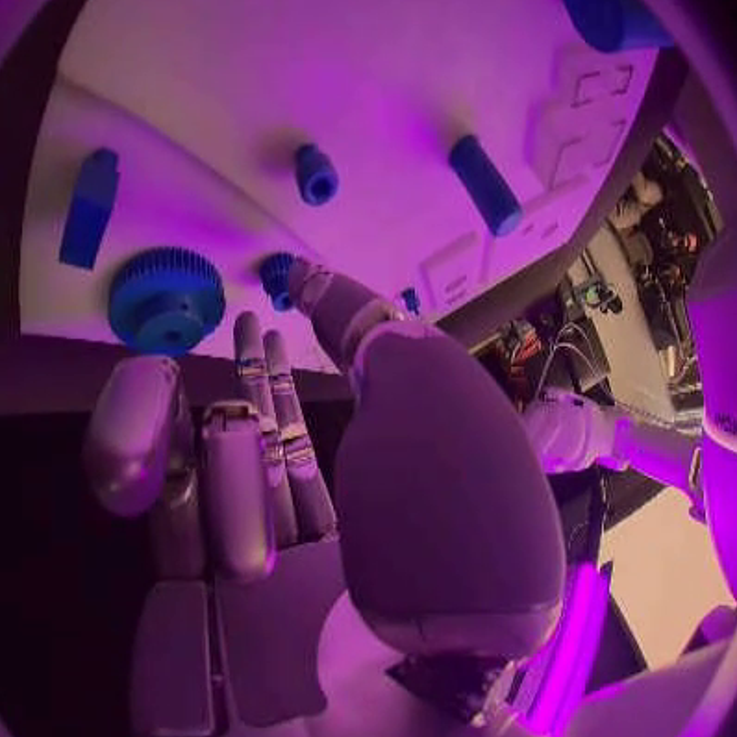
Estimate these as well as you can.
Query: Estimate the camera's range to the blue gear @ column 165, row 295. (Unit: meters)
Result: 0.087 metres
Query: How much more remote from the camera is the spot at column 437, row 265 than the spot at column 402, row 141, in meters?
Result: 0.116 metres
Query: Please determine how far apart the spot at column 160, row 241 and the blue gear @ column 165, row 295 are. (Unit: meters)
Result: 0.020 metres
Query: How far off is the spot at column 437, row 265 from the spot at column 556, row 330, in meters?
Result: 0.641 metres
Query: What is the distance between the spot at column 126, row 319 and the spot at column 237, row 241, measured point to point, in meters?
Result: 0.063 metres
